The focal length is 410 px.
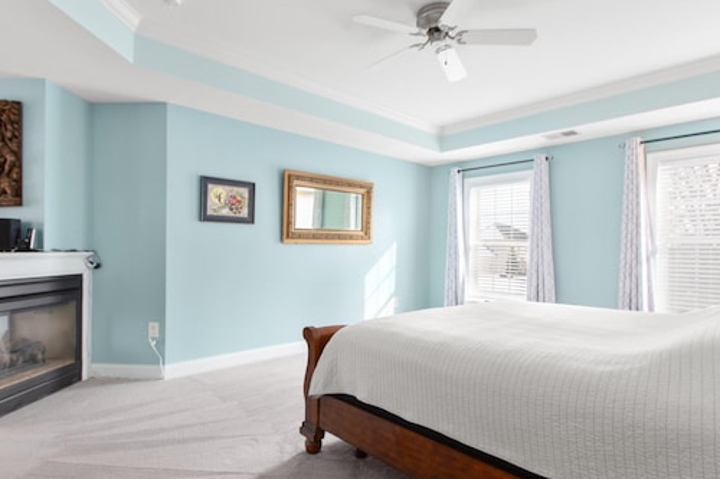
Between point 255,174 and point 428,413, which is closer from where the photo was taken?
point 428,413

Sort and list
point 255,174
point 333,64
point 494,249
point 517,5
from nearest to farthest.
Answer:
1. point 517,5
2. point 333,64
3. point 255,174
4. point 494,249

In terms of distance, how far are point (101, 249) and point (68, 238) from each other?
0.88ft

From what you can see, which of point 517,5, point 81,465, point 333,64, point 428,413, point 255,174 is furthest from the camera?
point 255,174

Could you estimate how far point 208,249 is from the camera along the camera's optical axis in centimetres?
363

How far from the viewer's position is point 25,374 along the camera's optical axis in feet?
9.17

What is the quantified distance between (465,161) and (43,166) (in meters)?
4.40

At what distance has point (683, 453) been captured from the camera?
3.29 ft

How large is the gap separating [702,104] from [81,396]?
5169mm

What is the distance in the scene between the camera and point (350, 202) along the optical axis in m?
4.72

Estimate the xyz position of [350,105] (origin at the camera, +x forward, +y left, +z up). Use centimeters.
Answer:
(405, 9, 130)

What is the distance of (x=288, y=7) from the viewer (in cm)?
254

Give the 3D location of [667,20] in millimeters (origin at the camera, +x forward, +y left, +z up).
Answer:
(2624, -1918, 1360)

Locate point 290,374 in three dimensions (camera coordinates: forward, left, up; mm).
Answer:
(3471, 599, -1165)

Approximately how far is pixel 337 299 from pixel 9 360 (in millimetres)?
2824

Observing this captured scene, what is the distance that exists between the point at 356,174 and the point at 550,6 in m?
2.67

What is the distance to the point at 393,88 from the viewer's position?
377 centimetres

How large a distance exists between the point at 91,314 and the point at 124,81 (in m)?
1.87

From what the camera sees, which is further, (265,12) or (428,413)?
(265,12)

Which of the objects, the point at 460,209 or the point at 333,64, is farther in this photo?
the point at 460,209

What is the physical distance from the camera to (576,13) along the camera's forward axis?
8.42 ft

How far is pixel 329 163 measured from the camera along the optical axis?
4532mm

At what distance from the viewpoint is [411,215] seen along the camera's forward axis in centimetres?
550
